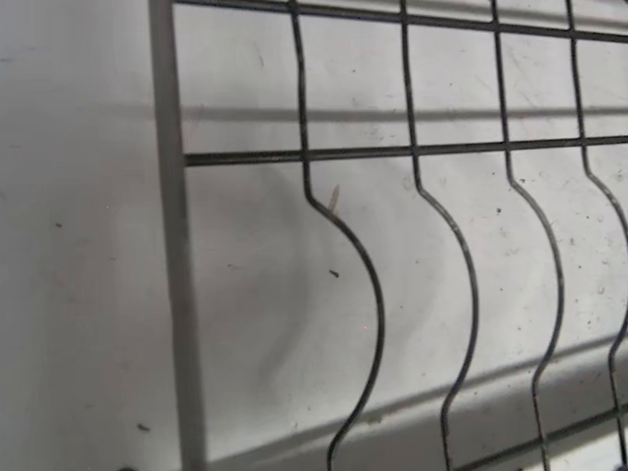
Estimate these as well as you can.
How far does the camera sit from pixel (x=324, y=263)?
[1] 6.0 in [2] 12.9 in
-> 1
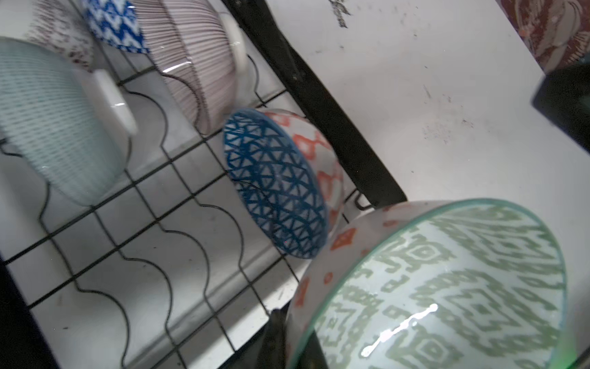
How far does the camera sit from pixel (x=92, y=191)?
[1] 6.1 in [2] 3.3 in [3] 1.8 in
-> 1
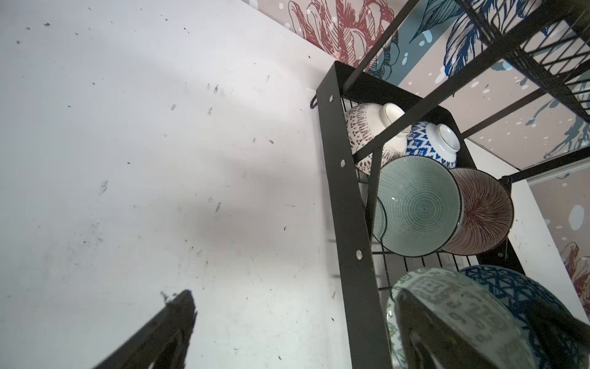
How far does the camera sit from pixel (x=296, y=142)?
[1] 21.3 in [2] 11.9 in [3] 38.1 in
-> 2
